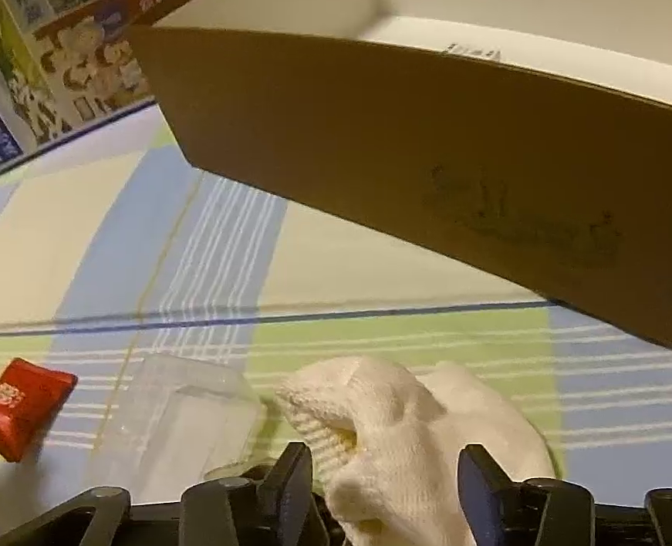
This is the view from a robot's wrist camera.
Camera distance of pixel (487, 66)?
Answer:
Depth: 18.3 centimeters.
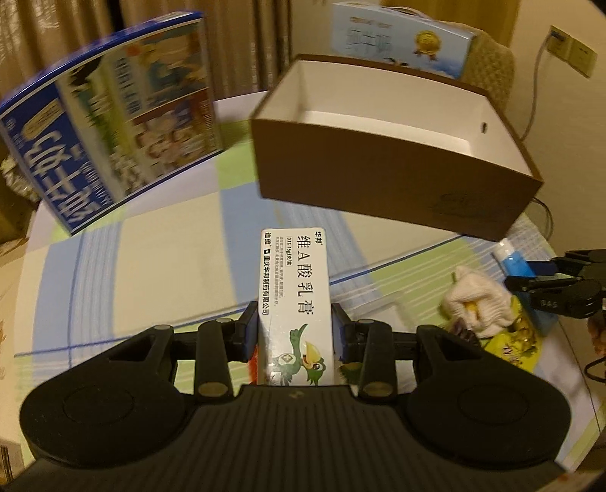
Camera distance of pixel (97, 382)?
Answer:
Depth: 5.3 centimeters.
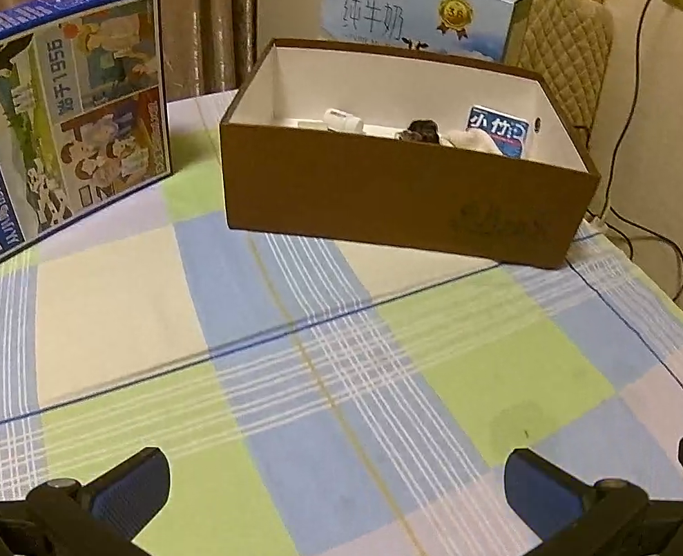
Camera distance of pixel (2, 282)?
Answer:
Depth: 44.1 centimeters.
